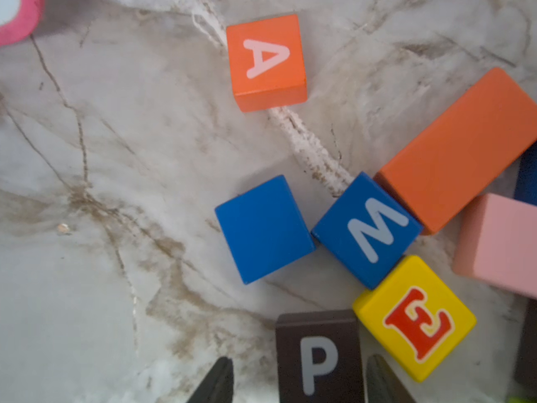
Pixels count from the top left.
Question: I'm curious how wide the block at [266, 61] is. Report lengths in cm.
Answer: 2.9

